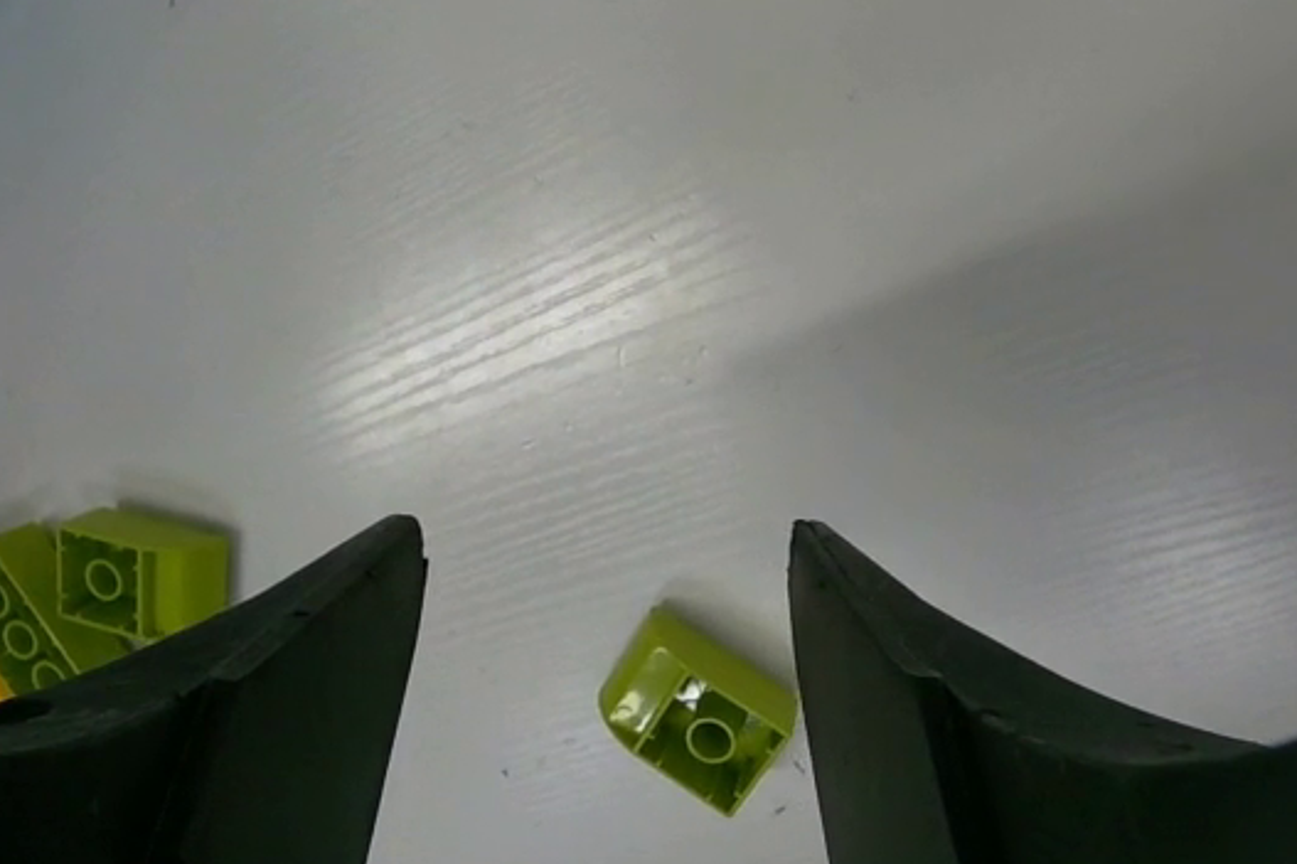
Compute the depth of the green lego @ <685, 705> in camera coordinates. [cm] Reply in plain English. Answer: The depth is 26.0 cm.
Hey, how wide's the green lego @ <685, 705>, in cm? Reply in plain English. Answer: It's about 4.8 cm across.
